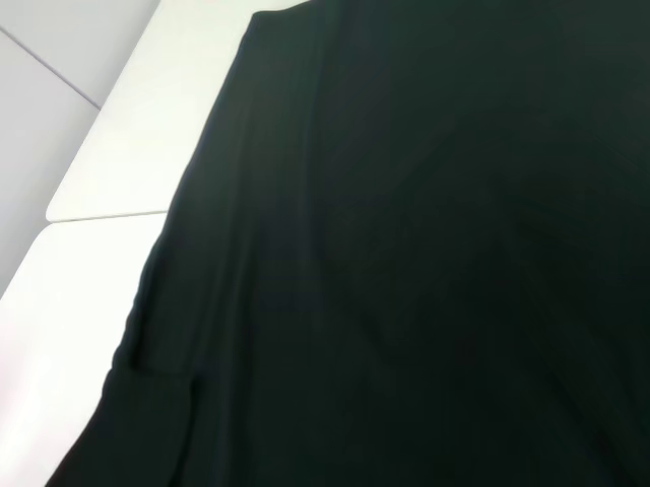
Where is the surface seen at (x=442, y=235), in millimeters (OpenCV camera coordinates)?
(72, -6, 400)

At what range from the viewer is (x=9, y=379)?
639 millimetres

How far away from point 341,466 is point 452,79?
11.47 inches

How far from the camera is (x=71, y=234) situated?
728 mm

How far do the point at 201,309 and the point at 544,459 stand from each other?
0.303 m

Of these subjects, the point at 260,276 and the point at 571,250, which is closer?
the point at 571,250

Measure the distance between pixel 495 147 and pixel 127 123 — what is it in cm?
54.4

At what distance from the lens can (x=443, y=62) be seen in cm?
48.7

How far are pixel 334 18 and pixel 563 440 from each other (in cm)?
46.9

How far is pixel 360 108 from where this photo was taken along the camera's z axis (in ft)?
1.711

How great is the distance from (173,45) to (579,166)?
0.634m

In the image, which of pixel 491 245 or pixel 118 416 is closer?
pixel 491 245

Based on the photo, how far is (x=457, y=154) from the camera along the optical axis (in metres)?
0.429

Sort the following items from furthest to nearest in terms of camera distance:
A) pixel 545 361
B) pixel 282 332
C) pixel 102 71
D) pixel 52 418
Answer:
1. pixel 102 71
2. pixel 52 418
3. pixel 282 332
4. pixel 545 361

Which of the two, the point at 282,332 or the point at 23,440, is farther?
the point at 23,440

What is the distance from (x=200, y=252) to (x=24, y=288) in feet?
0.987

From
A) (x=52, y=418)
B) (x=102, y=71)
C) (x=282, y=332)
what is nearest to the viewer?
(x=282, y=332)

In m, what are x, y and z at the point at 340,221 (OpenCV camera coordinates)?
(0.007, -0.018, 0.466)

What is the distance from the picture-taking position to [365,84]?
1.753 feet

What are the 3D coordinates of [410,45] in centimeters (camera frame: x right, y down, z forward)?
(6.7, -17.0, 52.3)

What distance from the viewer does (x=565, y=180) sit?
36.8cm

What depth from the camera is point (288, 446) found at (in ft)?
1.275

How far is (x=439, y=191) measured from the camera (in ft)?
1.384
